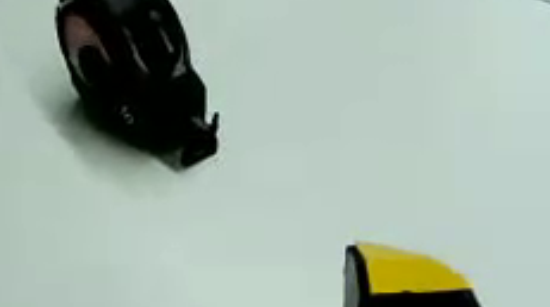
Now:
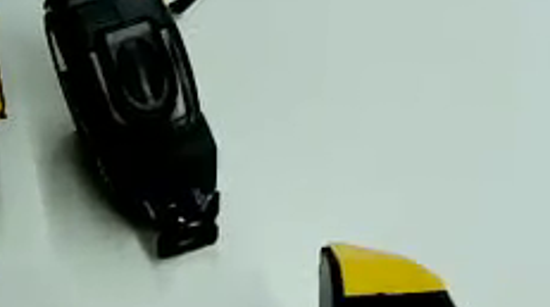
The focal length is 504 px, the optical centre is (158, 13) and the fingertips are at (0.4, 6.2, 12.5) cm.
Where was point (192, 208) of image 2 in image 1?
[198, 128]
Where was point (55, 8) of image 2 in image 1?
out of view
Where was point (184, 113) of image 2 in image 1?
[184, 62]
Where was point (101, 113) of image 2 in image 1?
[130, 66]
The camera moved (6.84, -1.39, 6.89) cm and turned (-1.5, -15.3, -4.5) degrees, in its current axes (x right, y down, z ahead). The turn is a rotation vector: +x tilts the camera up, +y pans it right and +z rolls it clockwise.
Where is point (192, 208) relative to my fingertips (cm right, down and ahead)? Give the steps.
Same point in image 1: (198, 128)
Lens distortion: small
With the camera's turn undone = (198, 128) rotated by (1.5, 15.3, 4.5) degrees = (330, 129)
Parallax in x = 330 - 192 = 138 px
Pixels from centre = 330 - 158 = 172 px
Depth = (focal length * move right - pixels from centre * move ahead) / parallax = (504 * 6.84 - 172 * 6.89) / 138 = (3447.36 - 1185.08) / 138 = 2262.28 / 138 = 16.4 cm
Right of the camera ≈ 1.2 cm
Down from the camera ≈ 6.7 cm
Offset = (right, down, depth) - fingertips = (1.2, 6.7, 16.4) - (0.4, 6.2, 12.5) = (0.8, 0.5, 3.9) cm
Between the fingers? no
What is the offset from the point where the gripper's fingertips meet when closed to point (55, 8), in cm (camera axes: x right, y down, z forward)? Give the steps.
Same point in image 1: out of view, so can't triangulate
Estimated depth ≈ 18.7 cm
Right of the camera = (x - centre x) * depth / focal length = (55 - 158) * 18.7 / 504 = -3.8 cm
Down from the camera = (y - centre y) * depth / focal length = (8 - 13) * 18.7 / 504 = -0.2 cm
Offset = (right, down, depth) - fingertips = (-3.8, -0.2, 18.7) - (0.4, 6.2, 12.5) = (-4.2, -6.4, 6.2) cm
Between the fingers? no
